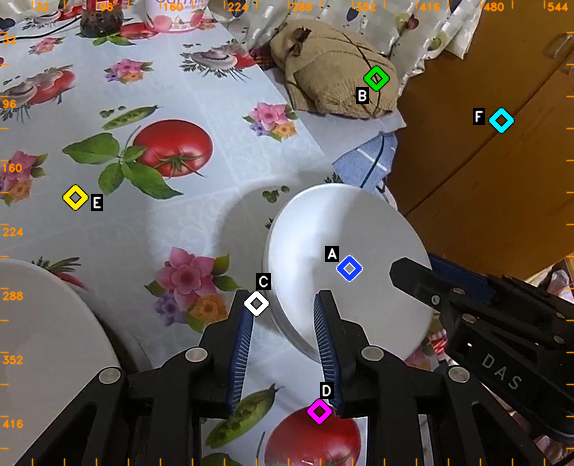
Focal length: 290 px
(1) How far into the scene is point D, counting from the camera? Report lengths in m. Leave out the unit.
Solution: 0.164
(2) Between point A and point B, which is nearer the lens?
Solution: point A
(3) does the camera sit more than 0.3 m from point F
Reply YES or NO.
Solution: YES.
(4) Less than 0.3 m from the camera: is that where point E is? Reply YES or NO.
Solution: YES.
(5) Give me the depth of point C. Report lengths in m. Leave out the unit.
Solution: 0.186
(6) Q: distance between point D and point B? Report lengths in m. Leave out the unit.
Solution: 0.575
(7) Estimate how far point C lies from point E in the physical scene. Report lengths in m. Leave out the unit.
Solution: 0.153
